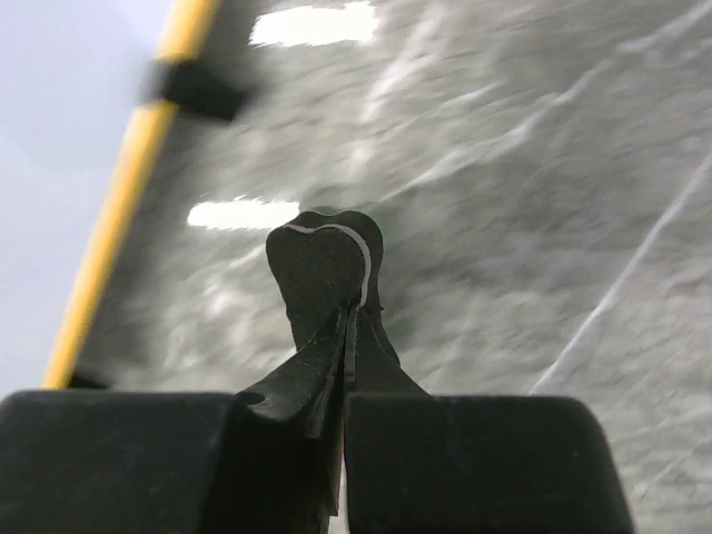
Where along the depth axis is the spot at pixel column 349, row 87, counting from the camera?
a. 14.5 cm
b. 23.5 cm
a

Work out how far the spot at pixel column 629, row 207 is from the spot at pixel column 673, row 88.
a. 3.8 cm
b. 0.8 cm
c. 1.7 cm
a

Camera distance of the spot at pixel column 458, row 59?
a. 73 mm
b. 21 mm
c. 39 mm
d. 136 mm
d

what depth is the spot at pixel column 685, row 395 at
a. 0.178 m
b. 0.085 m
a

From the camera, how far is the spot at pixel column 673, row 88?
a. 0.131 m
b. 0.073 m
a

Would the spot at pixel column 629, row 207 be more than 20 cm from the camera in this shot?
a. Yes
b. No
b

